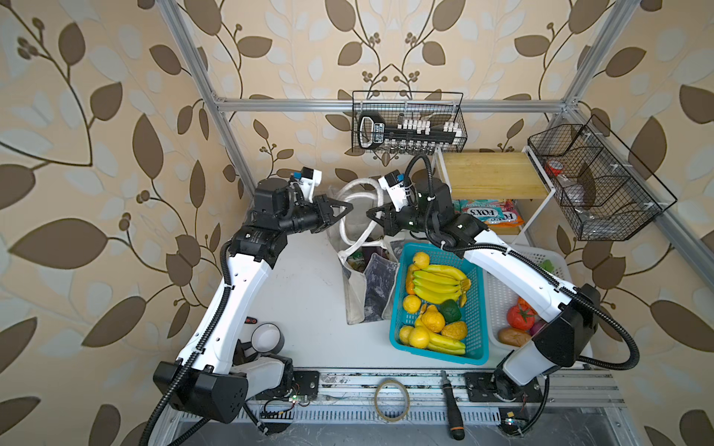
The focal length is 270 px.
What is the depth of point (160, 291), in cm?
72.3
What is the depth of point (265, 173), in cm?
119.5
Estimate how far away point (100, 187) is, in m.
0.564
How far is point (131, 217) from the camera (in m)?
0.633
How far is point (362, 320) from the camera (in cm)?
85.2
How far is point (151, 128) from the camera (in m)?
0.697
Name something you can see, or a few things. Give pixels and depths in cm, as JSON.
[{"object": "green bell pepper", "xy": [450, 308], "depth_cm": 83.3}, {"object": "small yellow lemon", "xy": [411, 304], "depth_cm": 85.6}, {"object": "black socket tool set", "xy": [411, 136], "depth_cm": 84.9}]
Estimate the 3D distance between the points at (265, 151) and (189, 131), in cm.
29.9
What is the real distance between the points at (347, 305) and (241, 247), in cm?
50.2
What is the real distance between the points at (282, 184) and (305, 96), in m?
0.545
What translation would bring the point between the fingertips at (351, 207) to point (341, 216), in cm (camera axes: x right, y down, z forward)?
-2.3, 2.3, -3.3
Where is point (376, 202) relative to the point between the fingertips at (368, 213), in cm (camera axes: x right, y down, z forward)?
2.0, -2.7, -4.0
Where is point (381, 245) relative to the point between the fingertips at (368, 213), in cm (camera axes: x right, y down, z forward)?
3.7, 8.7, 1.9
